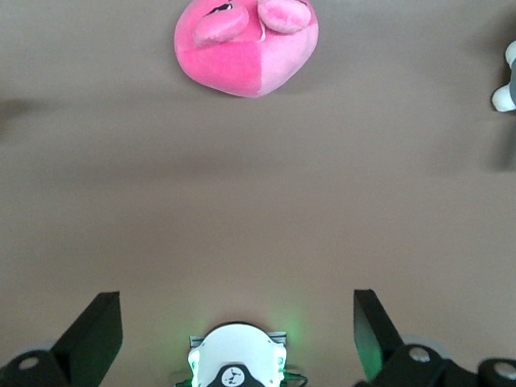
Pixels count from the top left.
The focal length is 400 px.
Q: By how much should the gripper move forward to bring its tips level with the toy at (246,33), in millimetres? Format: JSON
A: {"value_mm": 295}
